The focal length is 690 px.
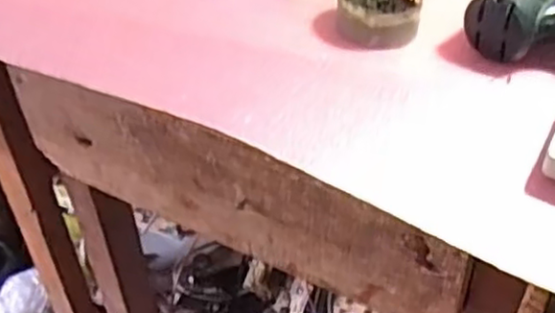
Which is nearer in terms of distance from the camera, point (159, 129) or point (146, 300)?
point (159, 129)

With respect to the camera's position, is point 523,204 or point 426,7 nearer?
point 523,204

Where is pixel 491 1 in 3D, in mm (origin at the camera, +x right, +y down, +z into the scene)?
(128, -93, 401)

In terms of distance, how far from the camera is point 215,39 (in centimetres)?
44.2

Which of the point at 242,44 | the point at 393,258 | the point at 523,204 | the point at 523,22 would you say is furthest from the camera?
the point at 393,258

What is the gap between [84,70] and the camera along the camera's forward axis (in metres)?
0.42

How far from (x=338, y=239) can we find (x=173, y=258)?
1.836 ft

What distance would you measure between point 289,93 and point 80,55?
0.423ft

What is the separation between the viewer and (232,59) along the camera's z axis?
1.392 ft

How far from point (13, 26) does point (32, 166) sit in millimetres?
373

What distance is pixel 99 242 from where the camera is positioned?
2.658 feet

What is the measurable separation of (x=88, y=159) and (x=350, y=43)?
0.28 metres

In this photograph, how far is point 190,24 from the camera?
18.04 inches

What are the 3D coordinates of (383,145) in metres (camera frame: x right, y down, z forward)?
(0.058, -0.006, 0.370)

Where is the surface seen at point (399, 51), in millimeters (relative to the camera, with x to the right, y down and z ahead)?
(77, -66, 430)

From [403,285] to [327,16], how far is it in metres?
0.20

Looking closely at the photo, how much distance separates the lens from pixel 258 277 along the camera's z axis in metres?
0.97

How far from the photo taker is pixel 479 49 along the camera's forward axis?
0.42 m

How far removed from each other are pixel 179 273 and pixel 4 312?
0.31 metres

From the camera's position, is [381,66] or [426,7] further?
[426,7]

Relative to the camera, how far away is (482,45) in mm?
418

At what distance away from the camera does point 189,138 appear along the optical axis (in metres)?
0.52

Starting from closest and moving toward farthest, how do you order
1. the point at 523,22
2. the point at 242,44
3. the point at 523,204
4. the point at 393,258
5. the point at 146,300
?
1. the point at 523,204
2. the point at 523,22
3. the point at 242,44
4. the point at 393,258
5. the point at 146,300
